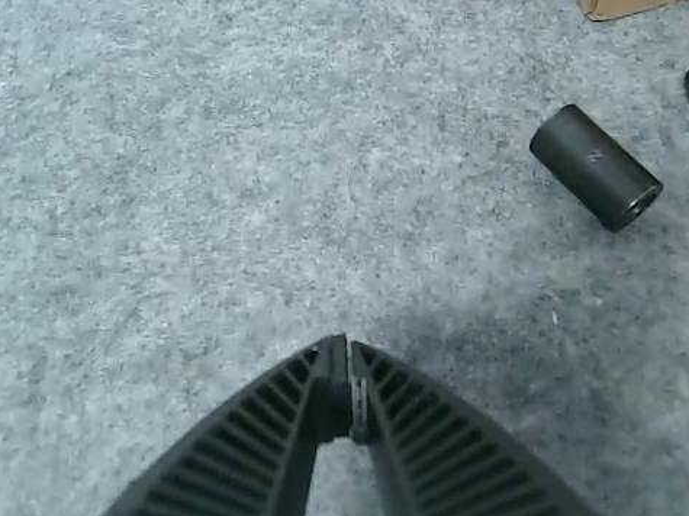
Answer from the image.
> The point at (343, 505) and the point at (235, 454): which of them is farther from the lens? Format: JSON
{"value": "point at (343, 505)"}
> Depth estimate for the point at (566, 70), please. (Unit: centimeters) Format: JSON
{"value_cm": 20.2}
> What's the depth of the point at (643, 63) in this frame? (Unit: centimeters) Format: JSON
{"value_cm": 19.9}
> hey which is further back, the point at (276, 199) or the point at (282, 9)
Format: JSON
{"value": "point at (282, 9)"}
